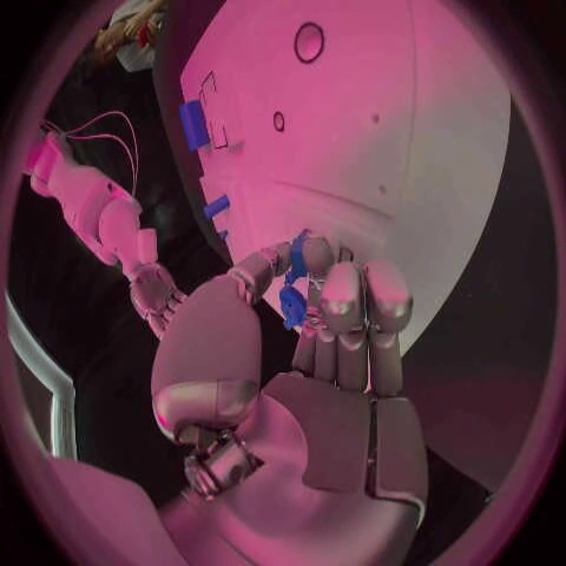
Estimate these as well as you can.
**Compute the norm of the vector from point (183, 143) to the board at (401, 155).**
Around 457 millimeters

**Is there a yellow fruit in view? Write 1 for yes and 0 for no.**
0

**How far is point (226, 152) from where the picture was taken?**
Around 174 millimeters

